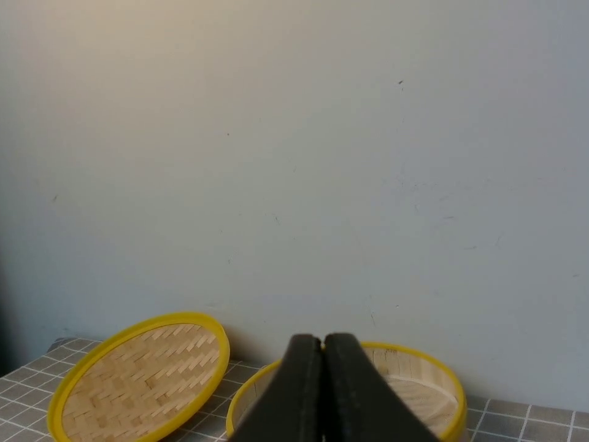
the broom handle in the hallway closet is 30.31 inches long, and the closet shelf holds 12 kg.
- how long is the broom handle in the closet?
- 30.31 inches
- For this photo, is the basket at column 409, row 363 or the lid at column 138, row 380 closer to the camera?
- The basket
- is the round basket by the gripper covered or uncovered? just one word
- uncovered
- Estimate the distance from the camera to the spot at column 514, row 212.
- 60.2 centimetres
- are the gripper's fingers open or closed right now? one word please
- closed
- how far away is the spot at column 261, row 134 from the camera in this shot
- 73.4 centimetres
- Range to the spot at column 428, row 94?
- 60.7 centimetres
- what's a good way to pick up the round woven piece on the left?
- pinch it by the rim
